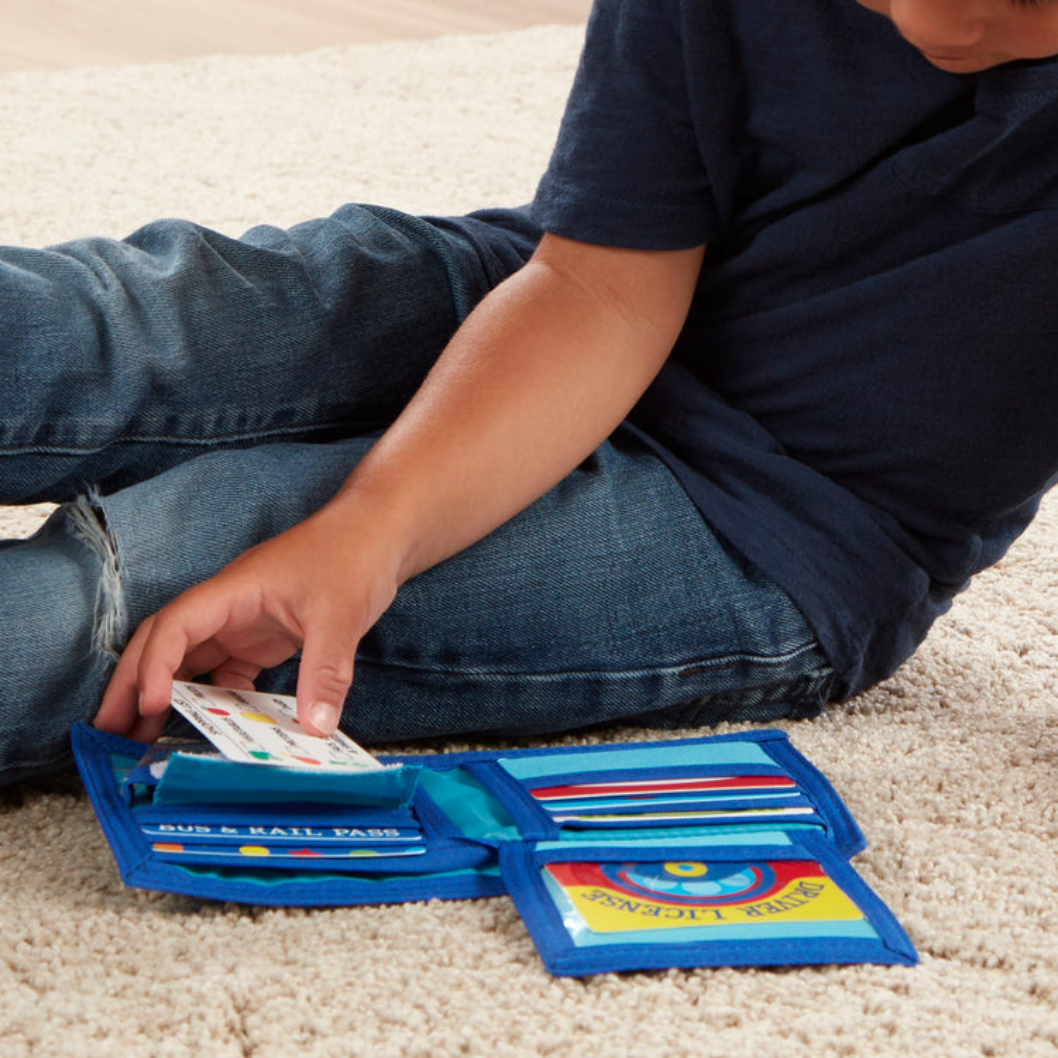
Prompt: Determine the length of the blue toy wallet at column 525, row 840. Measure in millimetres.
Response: 225 millimetres or so.

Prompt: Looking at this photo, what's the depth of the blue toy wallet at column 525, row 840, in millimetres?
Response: Looks like 632 millimetres.

